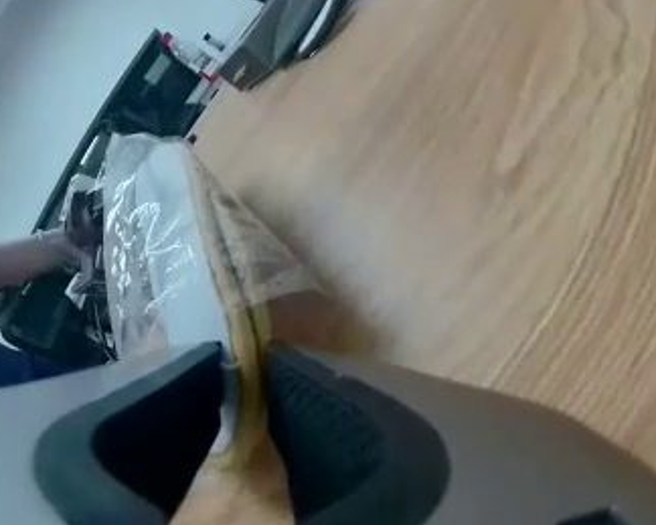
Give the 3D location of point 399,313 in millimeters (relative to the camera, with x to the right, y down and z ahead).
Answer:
(27, 19, 117)

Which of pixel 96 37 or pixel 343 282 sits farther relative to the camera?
pixel 96 37

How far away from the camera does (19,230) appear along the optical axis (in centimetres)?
206.6

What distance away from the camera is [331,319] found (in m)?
0.143

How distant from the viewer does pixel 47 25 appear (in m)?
1.328

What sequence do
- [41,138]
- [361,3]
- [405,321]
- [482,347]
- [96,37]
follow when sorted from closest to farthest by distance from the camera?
[482,347], [405,321], [361,3], [96,37], [41,138]

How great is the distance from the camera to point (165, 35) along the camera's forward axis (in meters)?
0.605

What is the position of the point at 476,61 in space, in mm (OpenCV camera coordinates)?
(82, -97, 136)

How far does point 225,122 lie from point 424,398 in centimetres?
53.7

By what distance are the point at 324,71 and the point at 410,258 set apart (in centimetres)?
23.6

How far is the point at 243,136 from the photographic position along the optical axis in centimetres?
36.0

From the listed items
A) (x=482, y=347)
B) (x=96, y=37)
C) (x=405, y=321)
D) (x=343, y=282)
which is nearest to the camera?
(x=482, y=347)

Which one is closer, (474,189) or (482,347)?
(482,347)

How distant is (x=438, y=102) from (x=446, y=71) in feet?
0.076

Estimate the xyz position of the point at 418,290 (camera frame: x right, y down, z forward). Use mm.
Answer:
(33, 11, 116)

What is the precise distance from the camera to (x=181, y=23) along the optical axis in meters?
1.888

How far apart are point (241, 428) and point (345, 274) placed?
0.077m

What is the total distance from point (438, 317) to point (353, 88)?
0.185 metres

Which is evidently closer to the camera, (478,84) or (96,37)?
(478,84)

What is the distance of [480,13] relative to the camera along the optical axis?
14.4 centimetres

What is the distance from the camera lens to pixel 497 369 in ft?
0.287

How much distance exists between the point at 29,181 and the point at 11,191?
239 millimetres

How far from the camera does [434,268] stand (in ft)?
0.378
